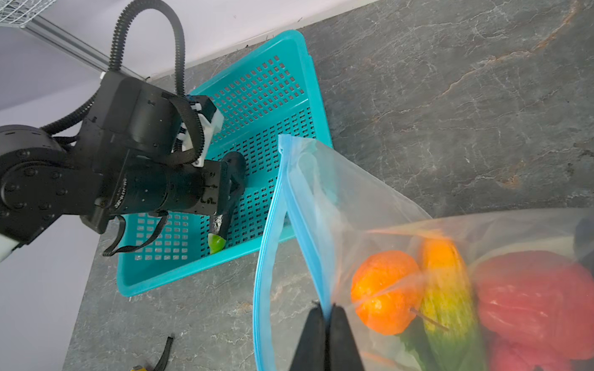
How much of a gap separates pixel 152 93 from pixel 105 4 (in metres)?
0.492

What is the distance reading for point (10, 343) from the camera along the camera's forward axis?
0.625 meters

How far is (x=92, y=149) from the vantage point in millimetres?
249

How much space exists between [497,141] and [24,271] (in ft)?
2.809

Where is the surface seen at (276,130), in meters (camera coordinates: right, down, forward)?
(-0.032, -0.091, 0.486)

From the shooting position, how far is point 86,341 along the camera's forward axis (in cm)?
61.9

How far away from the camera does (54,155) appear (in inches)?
9.18

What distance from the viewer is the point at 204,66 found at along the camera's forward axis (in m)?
0.665

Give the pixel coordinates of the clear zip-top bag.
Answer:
(353, 199)

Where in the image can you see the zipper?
[266,268]

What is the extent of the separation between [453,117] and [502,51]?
0.098 metres

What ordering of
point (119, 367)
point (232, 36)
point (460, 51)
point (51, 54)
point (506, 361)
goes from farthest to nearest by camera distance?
point (51, 54)
point (232, 36)
point (119, 367)
point (460, 51)
point (506, 361)

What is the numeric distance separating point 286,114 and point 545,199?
0.368m

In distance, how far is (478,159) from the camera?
1.013 ft

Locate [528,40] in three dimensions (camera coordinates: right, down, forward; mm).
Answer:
(283, -166, 306)

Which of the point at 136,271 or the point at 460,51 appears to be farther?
the point at 136,271

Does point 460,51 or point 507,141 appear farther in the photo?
point 460,51

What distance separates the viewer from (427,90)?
1.182ft

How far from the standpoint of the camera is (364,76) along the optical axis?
0.419 metres
